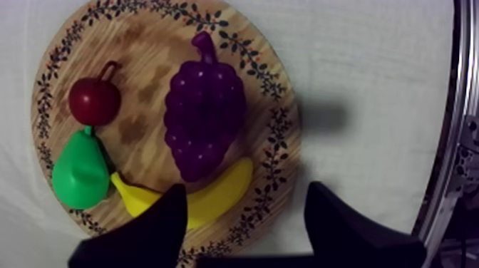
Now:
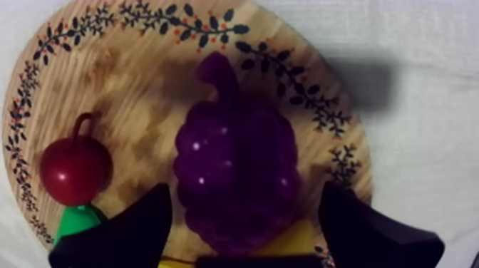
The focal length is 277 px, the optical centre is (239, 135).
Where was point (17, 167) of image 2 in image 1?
[42, 99]
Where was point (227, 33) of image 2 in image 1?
[215, 24]
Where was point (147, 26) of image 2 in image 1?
[166, 12]
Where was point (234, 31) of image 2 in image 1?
[219, 24]
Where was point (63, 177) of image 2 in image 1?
[87, 99]
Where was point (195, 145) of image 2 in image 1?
[182, 81]
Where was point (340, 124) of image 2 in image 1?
[278, 92]
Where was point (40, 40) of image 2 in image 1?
[90, 8]
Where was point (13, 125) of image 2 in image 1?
[49, 66]
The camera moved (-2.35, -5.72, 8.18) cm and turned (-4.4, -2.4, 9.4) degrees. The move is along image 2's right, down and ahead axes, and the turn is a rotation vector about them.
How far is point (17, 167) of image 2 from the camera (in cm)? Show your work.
Same point in image 1: (42, 99)
Lens distortion: too large to triangulate
Depth by eye ≈ 20.1 cm
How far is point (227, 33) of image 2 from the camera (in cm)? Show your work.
Same point in image 1: (215, 24)
Lens distortion: too large to triangulate
Depth by eye ≈ 15.0 cm
